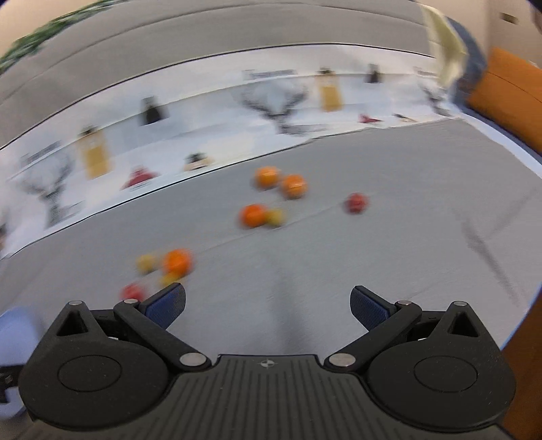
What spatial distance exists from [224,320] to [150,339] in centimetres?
22.4

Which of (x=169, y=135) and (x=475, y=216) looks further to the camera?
(x=169, y=135)

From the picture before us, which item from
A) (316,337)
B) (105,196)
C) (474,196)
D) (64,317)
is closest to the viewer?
(64,317)

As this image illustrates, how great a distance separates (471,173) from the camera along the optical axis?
0.458 meters

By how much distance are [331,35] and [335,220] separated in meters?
0.528

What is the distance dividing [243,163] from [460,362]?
0.518 m

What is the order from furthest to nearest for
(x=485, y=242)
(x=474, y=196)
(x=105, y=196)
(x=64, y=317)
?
(x=105, y=196)
(x=474, y=196)
(x=485, y=242)
(x=64, y=317)

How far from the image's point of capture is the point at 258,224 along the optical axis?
0.385 metres

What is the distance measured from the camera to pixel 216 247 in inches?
14.17

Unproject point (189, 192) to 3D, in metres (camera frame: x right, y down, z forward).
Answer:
(-0.155, -0.068, 0.467)

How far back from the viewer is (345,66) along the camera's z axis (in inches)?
22.53

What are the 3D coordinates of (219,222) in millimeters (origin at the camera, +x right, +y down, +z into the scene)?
(-80, -7, 398)

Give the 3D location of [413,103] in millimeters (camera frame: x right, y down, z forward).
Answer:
(484, -418, 682)

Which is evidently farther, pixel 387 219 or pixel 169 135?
pixel 169 135

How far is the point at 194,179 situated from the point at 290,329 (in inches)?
14.09

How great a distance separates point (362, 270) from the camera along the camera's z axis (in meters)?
0.309

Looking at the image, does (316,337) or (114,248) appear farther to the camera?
(114,248)

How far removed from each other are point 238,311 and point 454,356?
0.256 metres

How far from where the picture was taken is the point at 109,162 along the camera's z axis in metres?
0.501

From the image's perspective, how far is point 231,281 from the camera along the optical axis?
0.314 metres

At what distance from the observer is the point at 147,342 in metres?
0.062

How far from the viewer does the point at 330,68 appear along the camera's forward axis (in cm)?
56.8

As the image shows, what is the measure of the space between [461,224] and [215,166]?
0.498 meters
